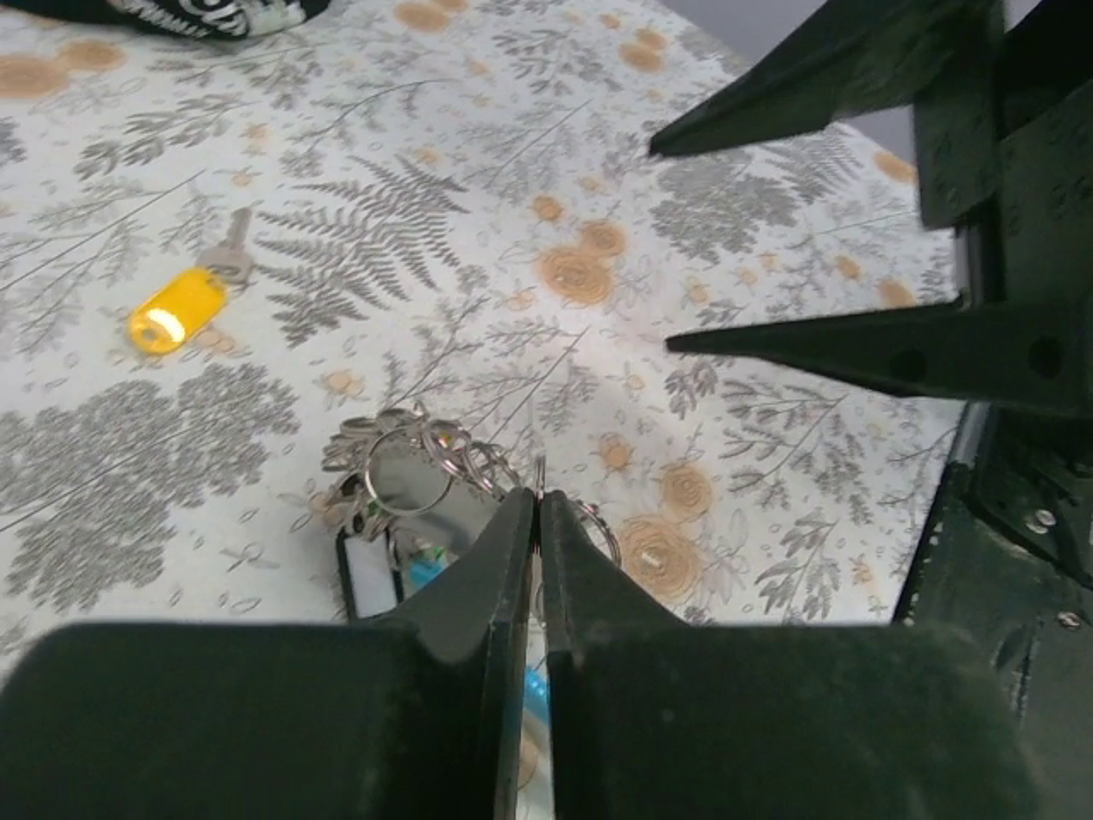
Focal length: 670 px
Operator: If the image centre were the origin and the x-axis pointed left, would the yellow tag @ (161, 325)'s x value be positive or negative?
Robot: Positive.
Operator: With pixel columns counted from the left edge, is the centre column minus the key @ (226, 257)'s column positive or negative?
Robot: Positive.
